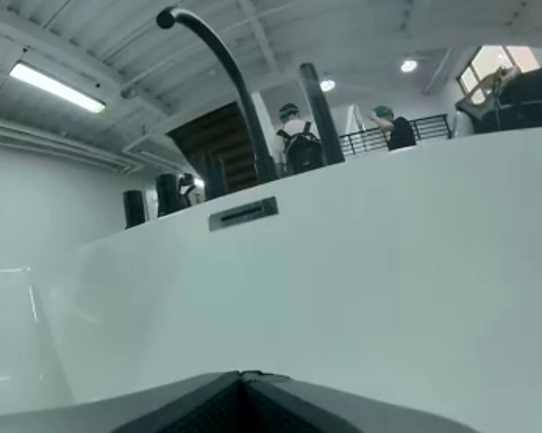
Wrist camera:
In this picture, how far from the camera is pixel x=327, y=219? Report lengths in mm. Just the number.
326
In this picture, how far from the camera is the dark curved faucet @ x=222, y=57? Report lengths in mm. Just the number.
395
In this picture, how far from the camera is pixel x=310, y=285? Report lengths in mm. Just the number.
316
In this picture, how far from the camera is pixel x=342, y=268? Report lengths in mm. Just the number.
309
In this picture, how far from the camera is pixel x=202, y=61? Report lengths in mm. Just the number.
2707
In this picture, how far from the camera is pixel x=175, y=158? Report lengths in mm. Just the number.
4651
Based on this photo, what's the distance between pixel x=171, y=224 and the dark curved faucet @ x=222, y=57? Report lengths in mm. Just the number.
318
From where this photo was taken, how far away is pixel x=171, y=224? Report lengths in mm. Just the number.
396
